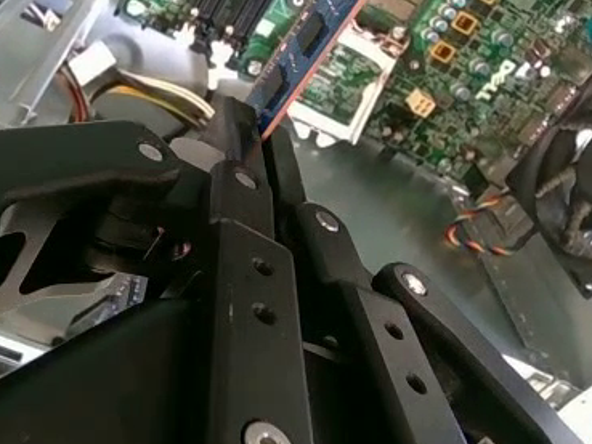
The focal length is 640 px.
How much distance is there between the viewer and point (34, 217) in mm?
87

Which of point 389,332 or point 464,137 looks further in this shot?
point 464,137

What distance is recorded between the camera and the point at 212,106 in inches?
14.08

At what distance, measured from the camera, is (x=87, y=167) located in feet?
0.305

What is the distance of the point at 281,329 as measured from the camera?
83 mm

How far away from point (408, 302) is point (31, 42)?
20.6 centimetres

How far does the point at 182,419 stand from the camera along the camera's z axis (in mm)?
71

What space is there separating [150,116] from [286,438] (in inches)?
12.50

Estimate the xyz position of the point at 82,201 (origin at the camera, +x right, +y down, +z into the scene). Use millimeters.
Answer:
(-32, -3, 93)

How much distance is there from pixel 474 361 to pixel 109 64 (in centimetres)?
25.9

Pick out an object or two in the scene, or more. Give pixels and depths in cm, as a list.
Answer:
- ram [328,34]: 14.2 cm

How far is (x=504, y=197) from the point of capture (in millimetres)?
363

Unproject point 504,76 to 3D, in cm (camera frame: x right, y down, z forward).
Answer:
(11.5, -8.2, 36.1)

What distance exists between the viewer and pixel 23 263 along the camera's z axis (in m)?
0.092

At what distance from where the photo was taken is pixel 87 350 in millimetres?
72

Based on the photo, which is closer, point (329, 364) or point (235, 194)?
point (329, 364)

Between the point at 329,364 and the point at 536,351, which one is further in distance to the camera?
the point at 536,351

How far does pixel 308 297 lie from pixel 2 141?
0.178ft
